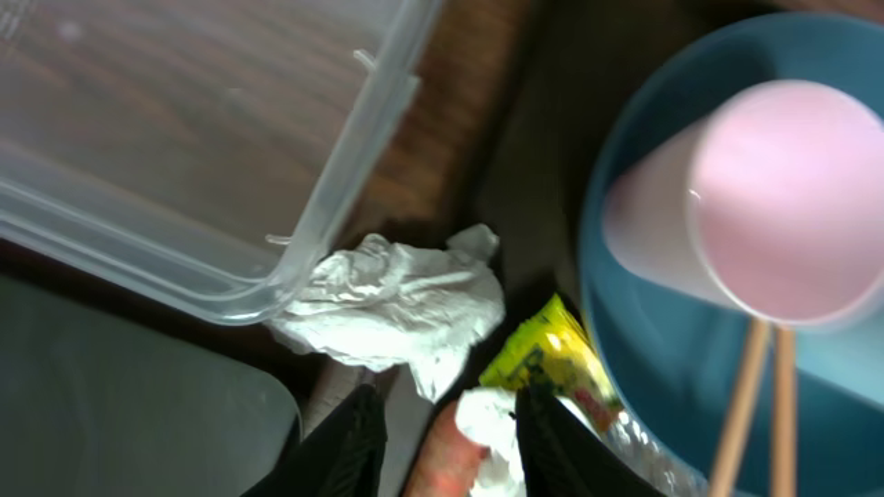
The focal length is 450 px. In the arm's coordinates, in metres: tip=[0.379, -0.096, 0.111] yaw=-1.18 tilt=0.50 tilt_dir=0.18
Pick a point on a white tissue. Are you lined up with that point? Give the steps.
White tissue: pixel (397, 304)
Spot straight below the gripper: (419, 344)
Error right in the picture ≈ -0.008 m
Error up in the picture ≈ 0.014 m
Picture right, in the arm's axes = (cos(yaw), sin(yaw)) = (cos(-1.18), sin(-1.18)) = (0.381, -0.925)
Picture up, in the arm's axes = (-sin(yaw), cos(yaw)) = (0.925, 0.381)
Move = error right × picture right + error up × picture up = -0.008 × (0.381, -0.925) + 0.014 × (0.925, 0.381) = (0.010, 0.013) m
Target = tip + move = (0.379, -0.096) + (0.010, 0.013) = (0.389, -0.083) m
Distance to move = √(0.010² + 0.013²) = 0.016 m
Lined up (within 0.02 m)? 0.016 < 0.02, so yes
